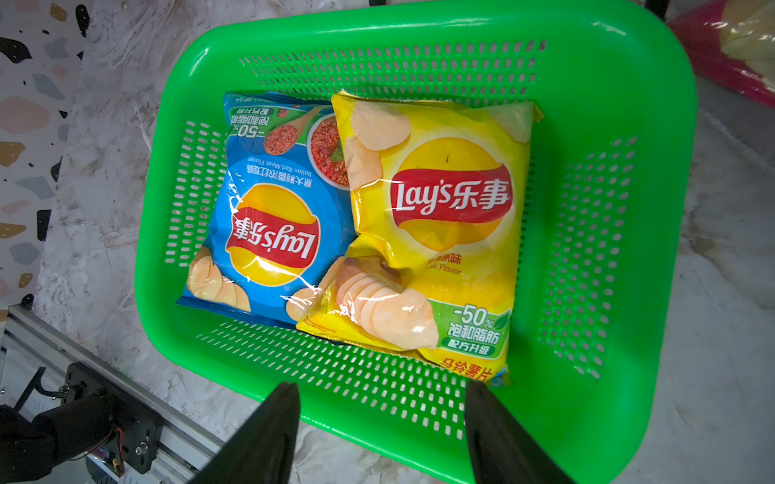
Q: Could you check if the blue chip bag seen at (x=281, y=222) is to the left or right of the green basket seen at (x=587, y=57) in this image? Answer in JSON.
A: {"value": "left"}
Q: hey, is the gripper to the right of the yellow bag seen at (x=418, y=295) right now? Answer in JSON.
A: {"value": false}
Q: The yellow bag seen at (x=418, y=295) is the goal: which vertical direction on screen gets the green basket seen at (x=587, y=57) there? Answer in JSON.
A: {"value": "down"}
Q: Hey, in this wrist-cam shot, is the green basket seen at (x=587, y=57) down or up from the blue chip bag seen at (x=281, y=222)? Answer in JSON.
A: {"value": "up"}
